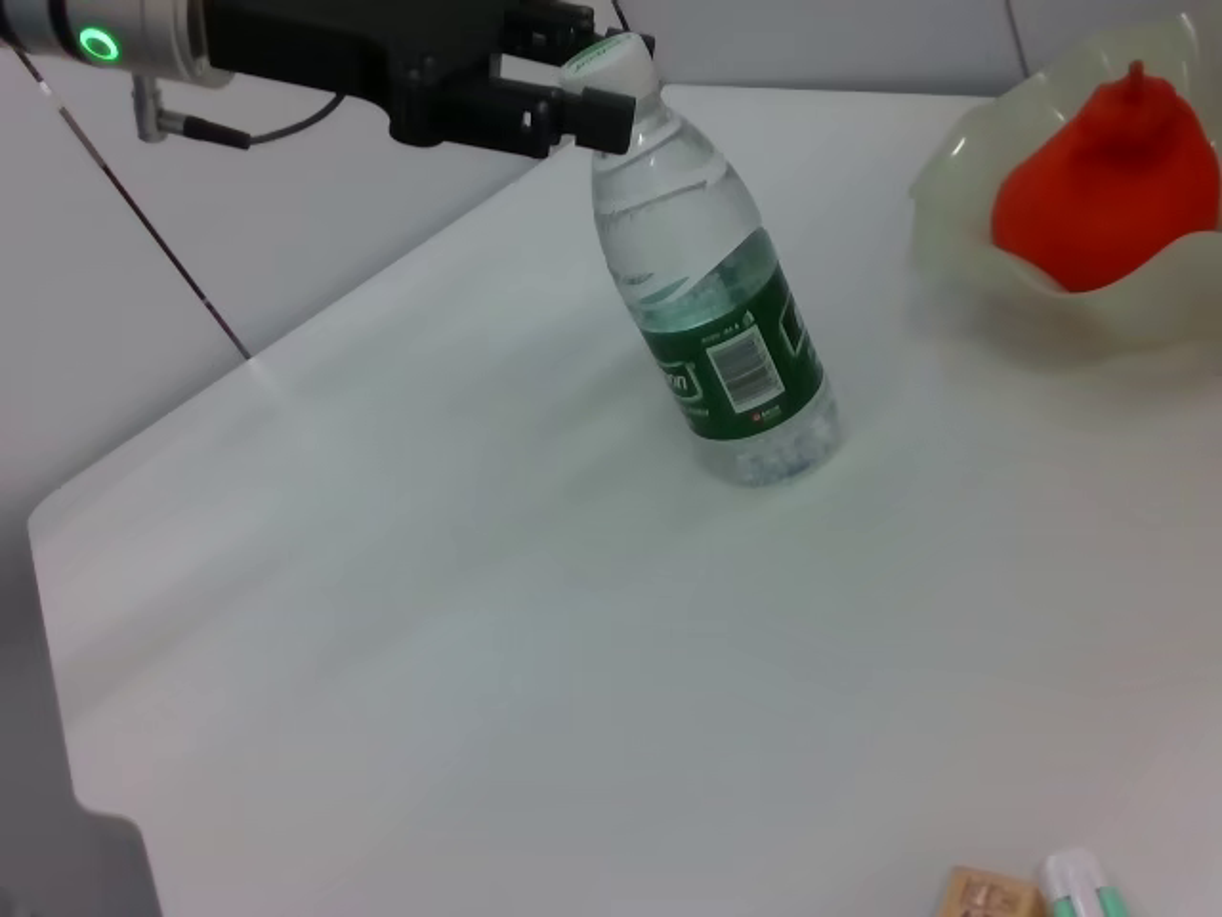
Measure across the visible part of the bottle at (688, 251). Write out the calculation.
Actual size ≈ 17.8 cm
Opposite edges: (602, 43), (783, 479)
Size in the image = √((783 - 602)² + (479 - 43)²) = 472 px
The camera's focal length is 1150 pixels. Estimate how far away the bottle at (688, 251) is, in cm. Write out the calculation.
Distance from the camera = focal length · actual size / size in the image = 1150 · 17.8 / 472 = 43.4 cm
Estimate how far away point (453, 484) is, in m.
0.591
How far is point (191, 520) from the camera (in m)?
0.694
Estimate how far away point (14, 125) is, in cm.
76.1
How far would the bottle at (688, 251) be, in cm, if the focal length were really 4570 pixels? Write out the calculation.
Distance from the camera = focal length · actual size / size in the image = 4570 · 17.8 / 472 = 172.3 cm
